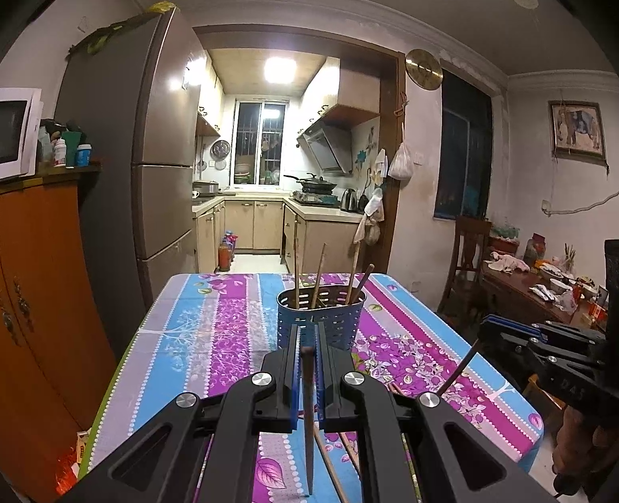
### how far is the wooden chair @ [467, 257] from the tall fridge @ [159, 173] in real life
A string stretched from the tall fridge @ [159, 173] to the wooden chair @ [467, 257] would measure 7.4 feet.

### What's the camera's distance to the wooden chair @ [467, 257]?
The image puts the wooden chair @ [467, 257] at a depth of 6.1 feet.

### Given the tall fridge @ [159, 173] and the spot at pixel [481, 440], return the one farther from the camera.
Between the tall fridge @ [159, 173] and the spot at pixel [481, 440], the more distant from the lens is the tall fridge @ [159, 173].

### Can you tell me which is farther away, the spot at pixel [381, 229] or the spot at pixel [306, 84]?
Between the spot at pixel [381, 229] and the spot at pixel [306, 84], the more distant from the lens is the spot at pixel [306, 84].

